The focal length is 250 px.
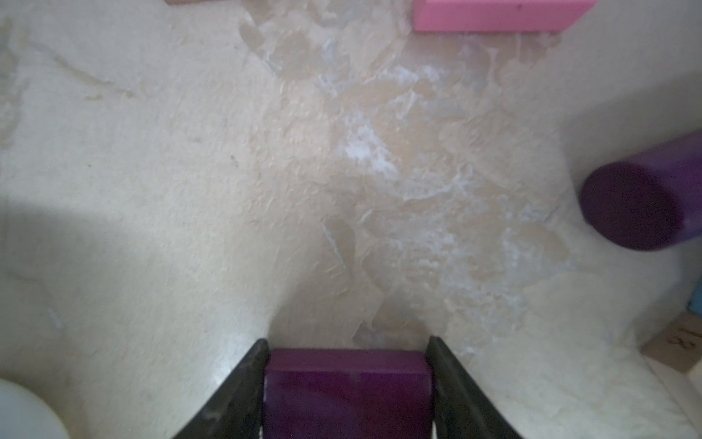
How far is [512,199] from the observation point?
0.100m

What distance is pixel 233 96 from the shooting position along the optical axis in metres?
0.099

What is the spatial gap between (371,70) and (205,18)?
7.0 cm

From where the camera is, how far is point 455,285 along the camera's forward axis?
0.100m

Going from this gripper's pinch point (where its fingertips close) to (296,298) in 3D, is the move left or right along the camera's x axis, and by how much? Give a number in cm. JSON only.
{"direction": "left", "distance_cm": 2.1}

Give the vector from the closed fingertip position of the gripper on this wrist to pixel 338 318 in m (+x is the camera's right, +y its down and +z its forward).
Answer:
(-0.004, -0.013, 0.005)

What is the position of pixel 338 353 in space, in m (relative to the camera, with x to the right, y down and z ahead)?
(-0.003, 0.049, 0.095)

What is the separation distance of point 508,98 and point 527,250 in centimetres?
5.8

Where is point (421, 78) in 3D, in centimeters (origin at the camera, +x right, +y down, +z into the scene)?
(3.0, -5.2, 10.0)

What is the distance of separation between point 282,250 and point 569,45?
0.459 ft

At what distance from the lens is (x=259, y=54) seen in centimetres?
9.9

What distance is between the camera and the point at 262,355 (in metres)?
0.089

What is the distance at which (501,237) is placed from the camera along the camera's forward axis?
100mm

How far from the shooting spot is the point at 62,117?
9.9cm

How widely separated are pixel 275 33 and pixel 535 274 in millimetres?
139

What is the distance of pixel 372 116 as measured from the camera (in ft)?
0.327

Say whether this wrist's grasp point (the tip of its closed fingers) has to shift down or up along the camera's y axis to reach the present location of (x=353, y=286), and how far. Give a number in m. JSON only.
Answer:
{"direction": "up", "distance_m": 0.025}

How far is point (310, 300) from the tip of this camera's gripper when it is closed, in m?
0.025

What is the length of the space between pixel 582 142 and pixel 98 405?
0.220 m

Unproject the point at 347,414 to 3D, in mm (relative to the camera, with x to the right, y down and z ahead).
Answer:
(0, 62, 83)

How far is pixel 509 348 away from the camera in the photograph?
10.0 cm

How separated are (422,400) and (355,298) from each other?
3.9cm
